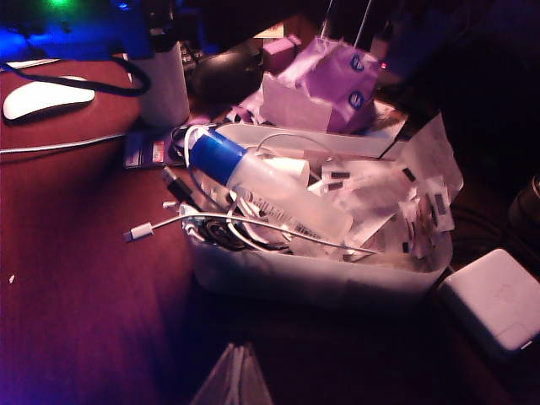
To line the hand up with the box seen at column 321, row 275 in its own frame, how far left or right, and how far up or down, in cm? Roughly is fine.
To center the box seen at column 321, row 275 on the tool axis, the gripper moves 4 centimeters to the right and 13 centimeters down.
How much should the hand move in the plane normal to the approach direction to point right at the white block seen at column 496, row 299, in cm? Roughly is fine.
Move 20 centimeters to the right and 17 centimeters down.
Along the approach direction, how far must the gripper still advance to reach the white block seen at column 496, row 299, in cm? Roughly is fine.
Estimated 19 centimeters.
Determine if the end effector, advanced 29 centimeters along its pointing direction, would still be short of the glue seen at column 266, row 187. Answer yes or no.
no
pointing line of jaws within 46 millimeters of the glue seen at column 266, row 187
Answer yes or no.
no
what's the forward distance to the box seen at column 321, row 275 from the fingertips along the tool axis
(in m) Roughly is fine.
Estimated 0.17 meters.
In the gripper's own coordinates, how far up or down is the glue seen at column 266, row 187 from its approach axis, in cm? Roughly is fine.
The up/down move of the end effector in its own frame that lines it up with the glue seen at column 266, row 187 is 8 centimeters down.
